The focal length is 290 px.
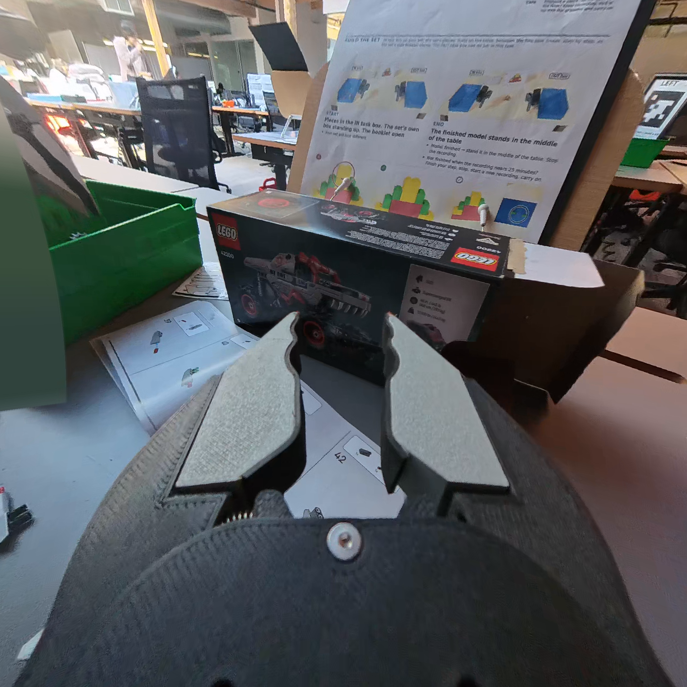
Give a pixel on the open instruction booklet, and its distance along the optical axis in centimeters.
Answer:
(185, 353), 30.4 centimeters

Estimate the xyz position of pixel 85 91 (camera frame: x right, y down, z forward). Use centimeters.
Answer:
(-296.9, -289.9, 331.4)

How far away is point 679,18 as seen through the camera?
3806 millimetres

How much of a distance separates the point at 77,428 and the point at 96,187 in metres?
0.421

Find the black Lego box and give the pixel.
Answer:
(334, 282)

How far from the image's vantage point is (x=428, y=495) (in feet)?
0.214

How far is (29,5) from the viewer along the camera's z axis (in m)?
4.053

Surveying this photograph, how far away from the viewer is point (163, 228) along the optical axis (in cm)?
38.3

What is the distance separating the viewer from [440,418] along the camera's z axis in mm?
79

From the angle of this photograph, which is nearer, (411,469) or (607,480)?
(411,469)

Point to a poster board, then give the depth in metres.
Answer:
(464, 111), 0.295 metres

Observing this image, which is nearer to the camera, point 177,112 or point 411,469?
point 411,469

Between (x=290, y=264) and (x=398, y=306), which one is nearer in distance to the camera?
(x=398, y=306)

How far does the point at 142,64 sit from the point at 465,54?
266.50 inches

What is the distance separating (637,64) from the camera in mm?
3726

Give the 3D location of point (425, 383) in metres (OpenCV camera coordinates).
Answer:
(0.026, 0.013, 0.091)

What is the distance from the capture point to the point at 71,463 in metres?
0.223

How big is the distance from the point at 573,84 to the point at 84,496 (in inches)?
20.70

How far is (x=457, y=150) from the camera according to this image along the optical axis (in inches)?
11.88

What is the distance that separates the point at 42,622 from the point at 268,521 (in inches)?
8.61
